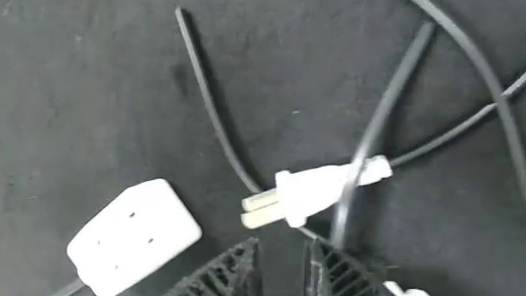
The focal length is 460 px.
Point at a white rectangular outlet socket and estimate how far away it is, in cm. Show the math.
Location: (145, 227)
Edge pixels: (79, 274), (180, 201)
Apparent span = sqrt((180 - 79)**2 + (274 - 201)**2) = 125 px
True span ~ 5.0 cm
Depth = focal length * true span / apparent span = 460 * 5.0 / 125 = 18.4 cm
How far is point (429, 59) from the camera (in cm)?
15.5
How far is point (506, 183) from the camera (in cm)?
15.5
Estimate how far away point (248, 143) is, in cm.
17.9
